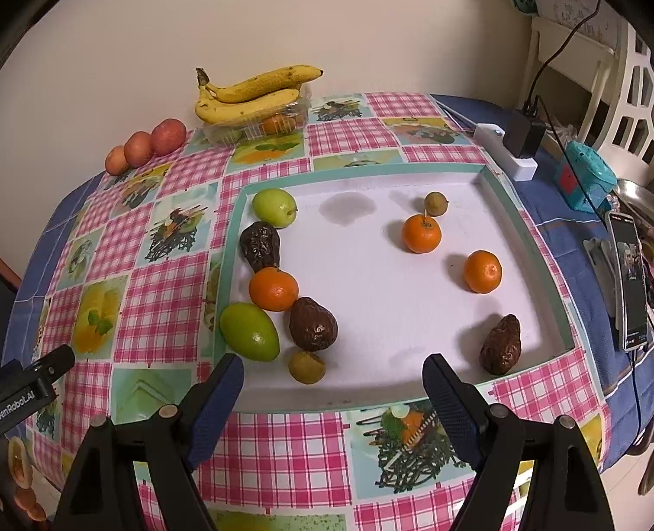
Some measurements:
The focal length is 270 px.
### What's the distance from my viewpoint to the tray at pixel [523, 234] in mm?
214

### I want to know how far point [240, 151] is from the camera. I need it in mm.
374

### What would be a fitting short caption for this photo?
Robot grippers at a table of assorted fruit

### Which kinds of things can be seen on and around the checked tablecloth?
Fruit, a tray, a plastic container, a phone, cables, robot grippers

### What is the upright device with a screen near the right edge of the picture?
It is a smartphone.

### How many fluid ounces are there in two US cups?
Two US cups hold 16 US fluid ounces.

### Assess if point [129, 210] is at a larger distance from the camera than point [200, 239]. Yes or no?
Yes.

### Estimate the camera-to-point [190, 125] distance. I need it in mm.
479

